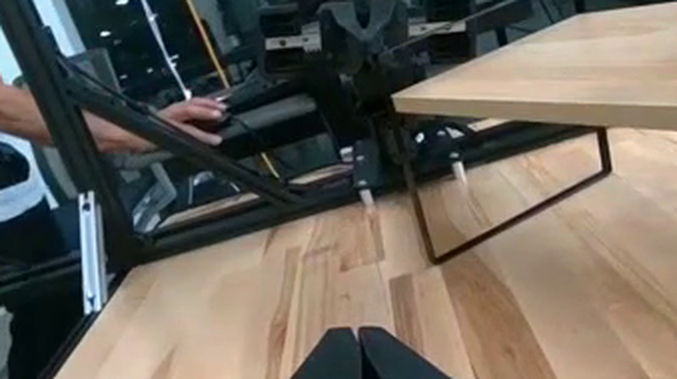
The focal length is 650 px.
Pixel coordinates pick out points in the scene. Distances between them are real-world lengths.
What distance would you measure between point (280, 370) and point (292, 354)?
20mm

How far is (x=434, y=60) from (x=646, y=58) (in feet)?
0.749

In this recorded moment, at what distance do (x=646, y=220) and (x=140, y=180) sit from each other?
559 millimetres

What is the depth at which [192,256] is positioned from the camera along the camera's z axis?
756mm

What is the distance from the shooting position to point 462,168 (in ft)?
2.413

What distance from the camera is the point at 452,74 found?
50.4cm

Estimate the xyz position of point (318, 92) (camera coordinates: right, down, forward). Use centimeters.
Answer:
(-3.6, -16.5, 113.7)

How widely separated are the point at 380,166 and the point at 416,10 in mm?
223

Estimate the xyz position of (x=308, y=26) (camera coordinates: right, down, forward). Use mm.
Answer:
(-27, -140, 573)

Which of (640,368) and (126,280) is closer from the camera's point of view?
(640,368)

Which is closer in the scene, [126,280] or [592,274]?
[592,274]

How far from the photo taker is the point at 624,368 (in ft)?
1.173

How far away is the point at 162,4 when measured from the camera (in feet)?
11.968

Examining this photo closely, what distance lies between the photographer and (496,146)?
74.9cm

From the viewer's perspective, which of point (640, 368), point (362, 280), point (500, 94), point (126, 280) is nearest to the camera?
point (640, 368)

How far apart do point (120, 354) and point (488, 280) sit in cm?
32.5

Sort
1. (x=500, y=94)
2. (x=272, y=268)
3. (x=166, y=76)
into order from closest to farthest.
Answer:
(x=500, y=94) < (x=272, y=268) < (x=166, y=76)

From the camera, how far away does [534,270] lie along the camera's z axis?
487 mm

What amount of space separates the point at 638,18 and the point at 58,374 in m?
0.552

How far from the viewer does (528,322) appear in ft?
1.395

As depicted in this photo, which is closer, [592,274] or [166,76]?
[592,274]

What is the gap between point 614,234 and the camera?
19.77 inches

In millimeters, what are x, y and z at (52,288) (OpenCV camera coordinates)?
(-366, 126, 800)
